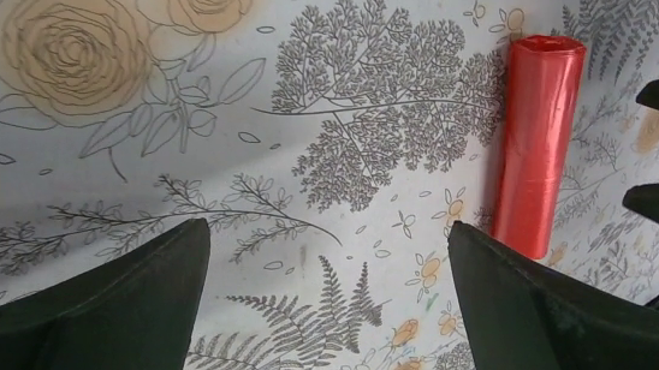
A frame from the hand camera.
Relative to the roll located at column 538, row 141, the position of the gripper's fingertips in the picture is lower.
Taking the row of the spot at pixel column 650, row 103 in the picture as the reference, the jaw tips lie below it.
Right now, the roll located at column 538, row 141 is 126 mm from the gripper tips.
